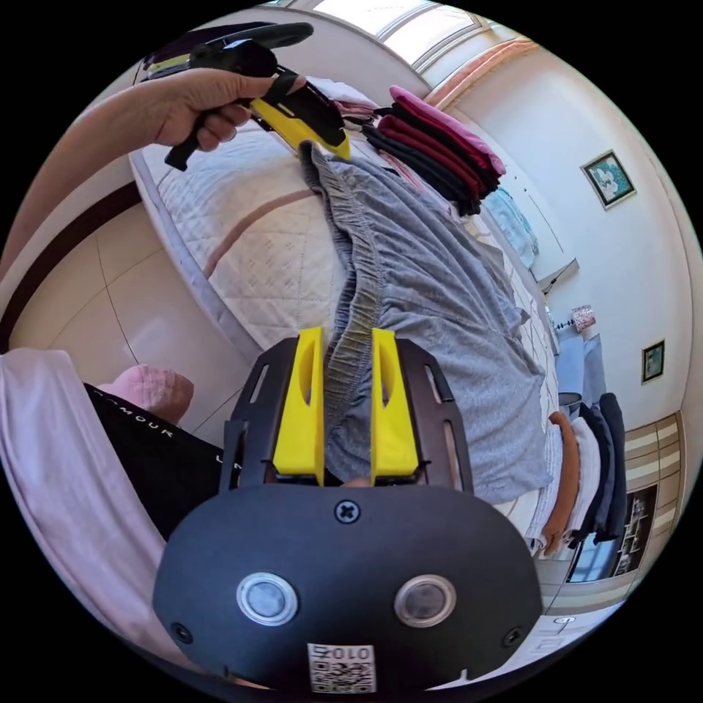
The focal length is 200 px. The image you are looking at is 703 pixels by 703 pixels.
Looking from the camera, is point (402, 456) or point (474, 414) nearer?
point (402, 456)

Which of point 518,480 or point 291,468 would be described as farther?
point 518,480

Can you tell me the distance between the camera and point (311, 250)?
0.686ft

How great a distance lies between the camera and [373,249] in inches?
8.95

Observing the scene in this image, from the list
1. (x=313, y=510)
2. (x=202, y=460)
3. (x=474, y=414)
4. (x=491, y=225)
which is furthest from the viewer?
(x=491, y=225)

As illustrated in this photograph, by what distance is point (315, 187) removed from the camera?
0.223 metres

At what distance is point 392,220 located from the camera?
0.256 m

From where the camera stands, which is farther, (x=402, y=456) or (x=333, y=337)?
(x=333, y=337)

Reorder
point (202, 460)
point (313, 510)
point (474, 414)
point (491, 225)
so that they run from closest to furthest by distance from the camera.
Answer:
point (313, 510)
point (202, 460)
point (474, 414)
point (491, 225)

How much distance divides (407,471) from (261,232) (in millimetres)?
258

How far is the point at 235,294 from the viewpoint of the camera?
21.4 cm

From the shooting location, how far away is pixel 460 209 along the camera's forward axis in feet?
1.426

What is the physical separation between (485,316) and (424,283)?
164mm

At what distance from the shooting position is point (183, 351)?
687 millimetres

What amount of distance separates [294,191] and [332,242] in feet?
0.327

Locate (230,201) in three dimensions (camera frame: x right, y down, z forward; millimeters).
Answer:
(-154, -197, 184)

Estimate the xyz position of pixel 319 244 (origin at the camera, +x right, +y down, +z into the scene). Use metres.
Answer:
(-0.038, -0.130, 0.213)

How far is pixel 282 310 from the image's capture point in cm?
21.5

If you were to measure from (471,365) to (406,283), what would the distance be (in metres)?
0.152

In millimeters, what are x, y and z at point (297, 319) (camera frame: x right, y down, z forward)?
(-60, -42, 216)

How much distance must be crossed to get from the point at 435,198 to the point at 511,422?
1.874 ft

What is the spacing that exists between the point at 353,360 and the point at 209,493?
206mm

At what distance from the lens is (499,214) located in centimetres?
131.9
